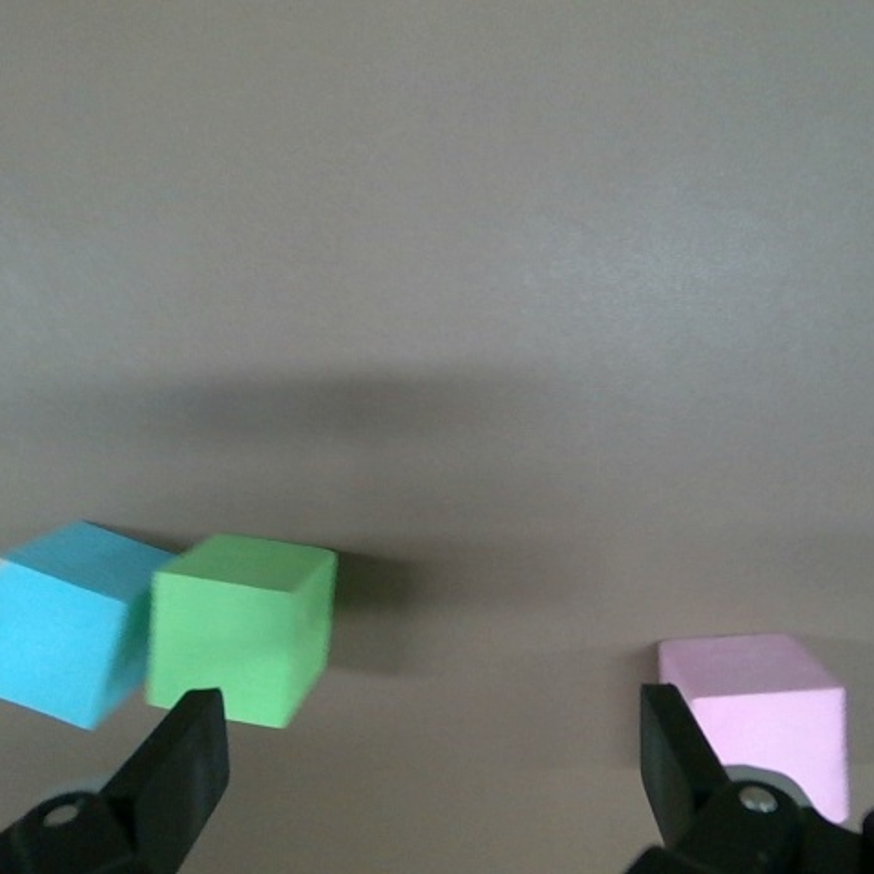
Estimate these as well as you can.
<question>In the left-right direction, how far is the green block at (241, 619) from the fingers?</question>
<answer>I'd say 0.087 m to the left.</answer>
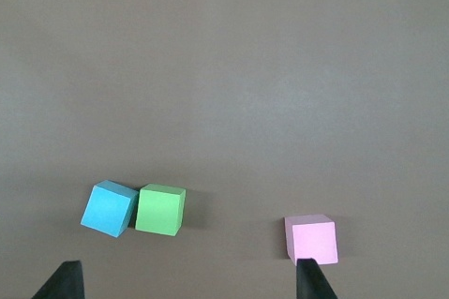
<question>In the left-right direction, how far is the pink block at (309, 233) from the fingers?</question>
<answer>I'd say 0.151 m to the right.</answer>
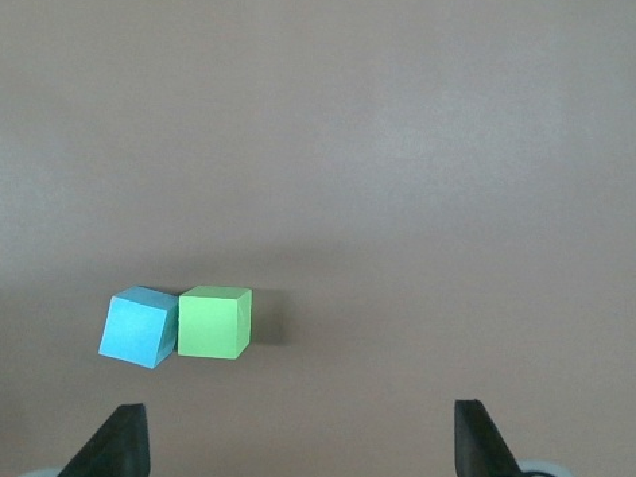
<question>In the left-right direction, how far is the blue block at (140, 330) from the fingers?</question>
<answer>I'd say 0.182 m to the left.</answer>
